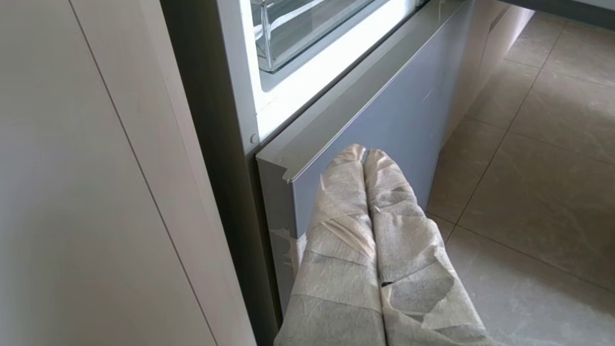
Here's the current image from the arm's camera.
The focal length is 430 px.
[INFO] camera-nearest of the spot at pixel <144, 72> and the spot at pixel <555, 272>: spot at pixel <144, 72>
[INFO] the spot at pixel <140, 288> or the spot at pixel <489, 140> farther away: spot at pixel <489, 140>
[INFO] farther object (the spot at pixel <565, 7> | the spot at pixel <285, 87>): spot at pixel <565, 7>
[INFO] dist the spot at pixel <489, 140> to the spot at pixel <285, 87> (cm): 143
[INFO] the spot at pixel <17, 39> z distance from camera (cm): 26
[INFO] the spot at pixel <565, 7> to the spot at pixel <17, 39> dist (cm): 77
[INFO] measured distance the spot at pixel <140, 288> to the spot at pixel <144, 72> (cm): 22
